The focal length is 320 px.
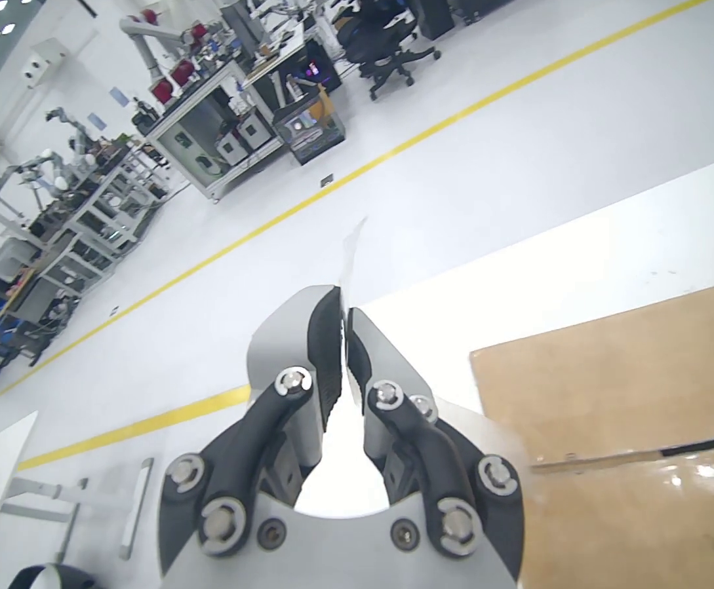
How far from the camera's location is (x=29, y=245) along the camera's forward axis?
12.421ft

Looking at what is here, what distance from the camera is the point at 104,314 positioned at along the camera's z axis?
3.13 m

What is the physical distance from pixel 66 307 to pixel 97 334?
1.52 m

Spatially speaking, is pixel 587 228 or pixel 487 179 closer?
pixel 587 228

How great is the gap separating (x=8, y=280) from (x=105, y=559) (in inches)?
167.94

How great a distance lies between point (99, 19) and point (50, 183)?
291.4 cm

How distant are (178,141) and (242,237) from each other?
51.55 inches

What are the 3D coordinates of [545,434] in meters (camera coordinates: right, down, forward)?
(0.159, 0.118, 0.260)

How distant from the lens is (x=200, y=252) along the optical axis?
109.10 inches

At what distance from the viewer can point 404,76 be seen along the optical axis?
2720mm

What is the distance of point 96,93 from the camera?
188.75 inches

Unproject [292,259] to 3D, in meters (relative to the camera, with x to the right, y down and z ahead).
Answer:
(-0.416, -0.227, 2.008)

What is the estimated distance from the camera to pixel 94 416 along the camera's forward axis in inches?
82.72

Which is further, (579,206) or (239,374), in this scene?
(239,374)

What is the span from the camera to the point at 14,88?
4.25m

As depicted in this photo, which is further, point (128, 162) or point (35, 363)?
point (128, 162)

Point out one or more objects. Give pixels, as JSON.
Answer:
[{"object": "whitish strip", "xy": [351, 253]}]

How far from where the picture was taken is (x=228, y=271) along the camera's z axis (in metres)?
2.32
